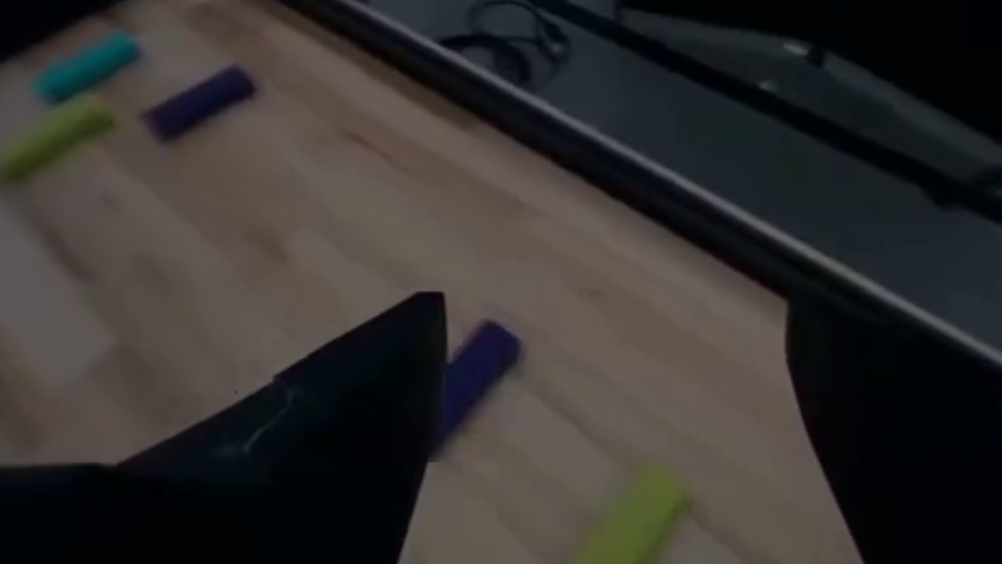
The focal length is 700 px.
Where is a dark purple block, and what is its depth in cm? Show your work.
Position in the image: (225, 87)
Endpoints: (152, 129), (246, 77)
Apparent size = sqrt((246 - 152)**2 + (129 - 77)**2) = 107 px
True size ~ 7.3 cm
Distance = focal length * true size / apparent size = 700 * 7.3 / 107 = 47.8 cm
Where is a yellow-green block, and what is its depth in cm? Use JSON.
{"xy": [80, 119], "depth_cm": 48.8}
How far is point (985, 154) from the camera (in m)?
1.540
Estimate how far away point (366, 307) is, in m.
0.399
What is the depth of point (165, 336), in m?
0.389
